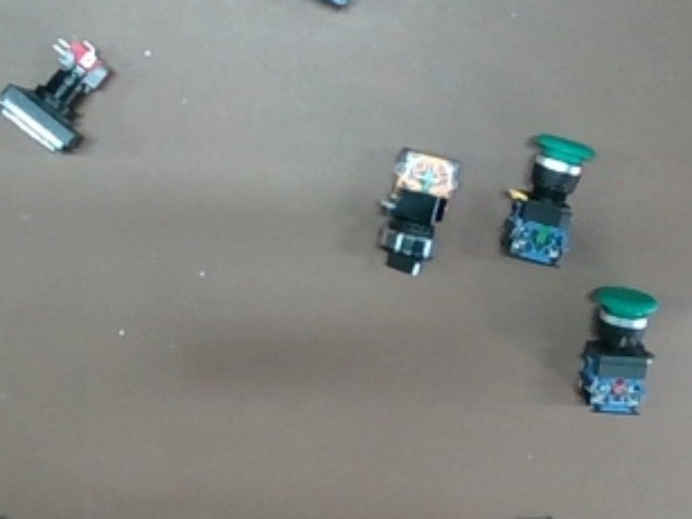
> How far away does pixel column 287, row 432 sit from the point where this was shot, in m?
About 0.598m.
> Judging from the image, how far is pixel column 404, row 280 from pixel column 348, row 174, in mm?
About 80mm.
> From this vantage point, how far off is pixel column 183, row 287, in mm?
About 572mm.
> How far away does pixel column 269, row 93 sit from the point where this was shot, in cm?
About 54.7cm.
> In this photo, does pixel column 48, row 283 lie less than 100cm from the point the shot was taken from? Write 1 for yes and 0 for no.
1
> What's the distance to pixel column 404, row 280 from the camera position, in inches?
About 22.8in.
